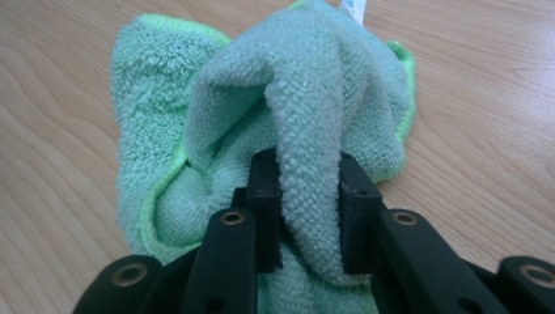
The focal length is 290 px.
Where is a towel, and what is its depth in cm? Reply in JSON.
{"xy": [299, 88], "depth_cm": 7.4}
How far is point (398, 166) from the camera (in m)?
0.104
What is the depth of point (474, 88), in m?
0.142
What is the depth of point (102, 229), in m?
0.125
